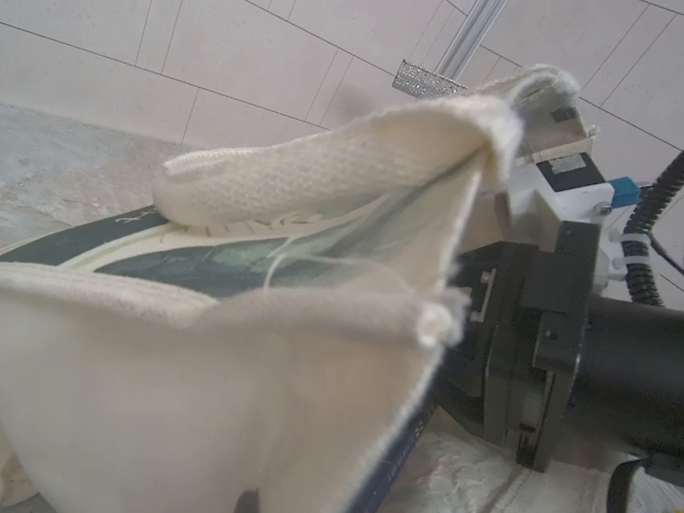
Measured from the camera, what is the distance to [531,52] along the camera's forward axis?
82.9cm

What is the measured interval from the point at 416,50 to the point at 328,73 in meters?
0.20

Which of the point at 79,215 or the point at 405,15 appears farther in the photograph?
the point at 405,15

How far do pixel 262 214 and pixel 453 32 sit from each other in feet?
2.76

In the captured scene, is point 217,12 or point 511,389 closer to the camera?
point 511,389

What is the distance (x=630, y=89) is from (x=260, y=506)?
2.787 ft

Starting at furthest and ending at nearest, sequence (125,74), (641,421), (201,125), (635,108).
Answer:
(635,108)
(201,125)
(125,74)
(641,421)

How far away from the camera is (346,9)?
2.215ft

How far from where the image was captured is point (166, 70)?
55.3 centimetres

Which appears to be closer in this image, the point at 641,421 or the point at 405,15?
the point at 641,421

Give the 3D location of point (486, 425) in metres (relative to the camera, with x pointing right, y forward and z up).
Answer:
(0.059, 0.195, -0.067)

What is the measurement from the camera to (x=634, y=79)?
2.434 ft

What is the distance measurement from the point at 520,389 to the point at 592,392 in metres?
0.03

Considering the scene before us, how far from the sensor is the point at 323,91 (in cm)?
74.2

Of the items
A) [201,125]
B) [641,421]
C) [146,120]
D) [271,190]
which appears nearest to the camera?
[271,190]

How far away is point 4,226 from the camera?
0.30 m

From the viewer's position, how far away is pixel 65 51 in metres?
0.47

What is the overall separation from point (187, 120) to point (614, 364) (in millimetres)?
589

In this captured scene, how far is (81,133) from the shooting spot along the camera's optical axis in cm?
45.7

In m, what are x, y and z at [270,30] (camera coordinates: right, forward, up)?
(-0.108, 0.617, 0.308)

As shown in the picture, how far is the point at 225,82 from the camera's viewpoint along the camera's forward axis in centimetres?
61.8

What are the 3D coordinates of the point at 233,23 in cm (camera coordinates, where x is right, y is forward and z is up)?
(-15.2, 57.6, 30.1)

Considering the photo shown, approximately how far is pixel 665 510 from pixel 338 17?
0.73m
